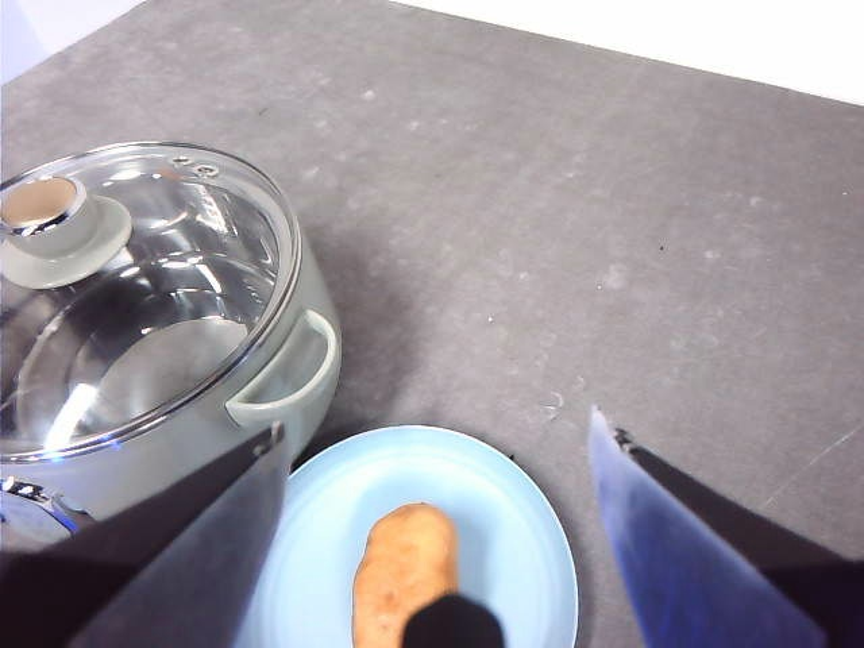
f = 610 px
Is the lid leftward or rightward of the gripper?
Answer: To grasp the lid, the jaws have to slide left.
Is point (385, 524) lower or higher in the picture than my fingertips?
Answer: In the picture, point (385, 524) appears lower than the fingertips.
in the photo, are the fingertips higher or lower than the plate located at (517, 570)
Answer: The fingertips are higher in the photo.
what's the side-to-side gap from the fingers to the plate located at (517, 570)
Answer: Measured sideways from the fingers, the position of the plate located at (517, 570) is 0.9 cm right.
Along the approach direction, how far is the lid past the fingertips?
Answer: Along the gripper's pointing direction, the lid lies ahead of the fingertips by 32.0 cm.
